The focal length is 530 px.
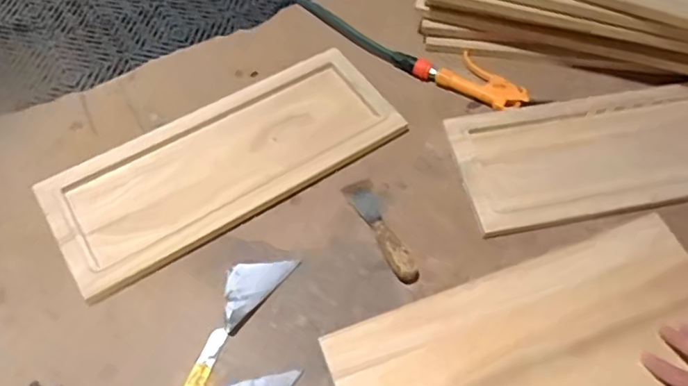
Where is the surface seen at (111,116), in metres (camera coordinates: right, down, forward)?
(-0.324, -0.107, 0.736)

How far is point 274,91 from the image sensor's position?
76.8 cm

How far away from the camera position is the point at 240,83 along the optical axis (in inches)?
31.85

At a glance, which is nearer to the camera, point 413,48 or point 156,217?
point 156,217

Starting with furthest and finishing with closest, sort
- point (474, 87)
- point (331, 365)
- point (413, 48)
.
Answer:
point (413, 48) > point (474, 87) > point (331, 365)

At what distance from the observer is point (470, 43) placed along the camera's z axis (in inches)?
31.39

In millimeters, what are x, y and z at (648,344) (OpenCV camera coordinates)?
(331, 165, 575)

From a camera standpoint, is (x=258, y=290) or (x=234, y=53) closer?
(x=258, y=290)

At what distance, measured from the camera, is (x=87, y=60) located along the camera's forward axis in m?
1.931

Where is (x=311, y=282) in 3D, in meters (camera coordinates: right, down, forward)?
(-0.038, 0.107, 0.628)

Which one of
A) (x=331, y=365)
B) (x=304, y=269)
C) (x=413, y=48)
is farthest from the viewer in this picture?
(x=413, y=48)

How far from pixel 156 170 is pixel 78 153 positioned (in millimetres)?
111

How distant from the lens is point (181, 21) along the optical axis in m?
2.061

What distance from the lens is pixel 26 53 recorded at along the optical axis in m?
1.933

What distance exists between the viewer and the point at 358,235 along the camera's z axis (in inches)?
25.92

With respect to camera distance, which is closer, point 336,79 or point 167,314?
point 167,314

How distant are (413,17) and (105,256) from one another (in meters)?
0.554

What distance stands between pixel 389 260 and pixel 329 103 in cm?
25.7

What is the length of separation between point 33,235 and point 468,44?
645 millimetres

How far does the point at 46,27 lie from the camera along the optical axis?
202.9cm

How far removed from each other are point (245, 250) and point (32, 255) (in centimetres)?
24.6

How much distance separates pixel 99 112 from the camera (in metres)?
0.741

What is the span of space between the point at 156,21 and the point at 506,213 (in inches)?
72.19
